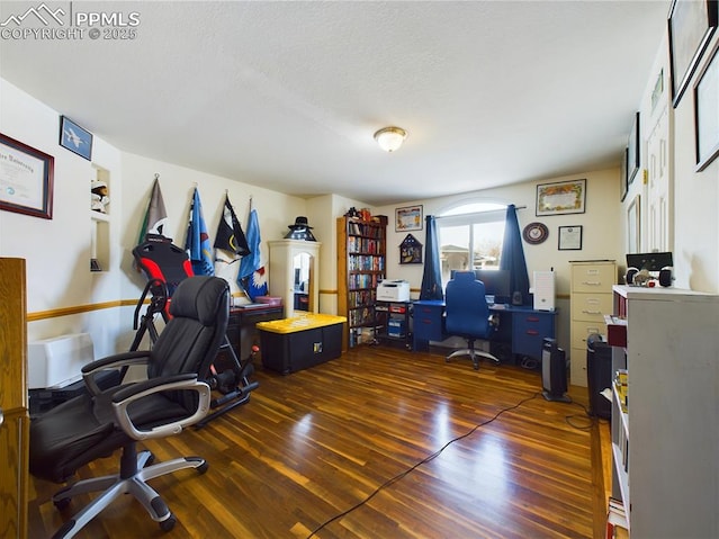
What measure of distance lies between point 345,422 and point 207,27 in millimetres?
2534

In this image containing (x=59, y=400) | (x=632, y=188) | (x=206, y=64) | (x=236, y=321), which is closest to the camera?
(x=206, y=64)

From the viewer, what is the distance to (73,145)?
216cm

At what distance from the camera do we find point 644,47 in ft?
4.75

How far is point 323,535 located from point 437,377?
82.8 inches

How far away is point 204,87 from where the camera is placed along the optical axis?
1.76 m

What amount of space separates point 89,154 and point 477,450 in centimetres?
368

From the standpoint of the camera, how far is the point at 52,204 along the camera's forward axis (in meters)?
1.99

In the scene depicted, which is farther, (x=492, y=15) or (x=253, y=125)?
(x=253, y=125)

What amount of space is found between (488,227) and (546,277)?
114cm

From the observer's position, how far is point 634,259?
4.59ft

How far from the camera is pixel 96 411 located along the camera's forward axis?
1316mm

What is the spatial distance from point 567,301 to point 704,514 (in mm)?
3068

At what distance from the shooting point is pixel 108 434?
3.80 ft

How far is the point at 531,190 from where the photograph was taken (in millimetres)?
3692

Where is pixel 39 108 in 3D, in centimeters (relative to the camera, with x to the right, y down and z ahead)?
(-216, -109, 190)

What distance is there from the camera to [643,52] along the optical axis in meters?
1.48

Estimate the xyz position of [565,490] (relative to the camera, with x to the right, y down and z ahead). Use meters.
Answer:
(1.08, 1.16, 1.49)

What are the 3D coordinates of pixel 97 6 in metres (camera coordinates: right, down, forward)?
(-1.17, -1.17, 1.25)

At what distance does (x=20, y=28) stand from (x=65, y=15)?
300 mm

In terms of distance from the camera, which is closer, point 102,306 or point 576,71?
point 576,71

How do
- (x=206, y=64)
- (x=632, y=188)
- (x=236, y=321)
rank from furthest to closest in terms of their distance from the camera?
(x=236, y=321), (x=632, y=188), (x=206, y=64)

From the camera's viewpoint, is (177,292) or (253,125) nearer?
(177,292)
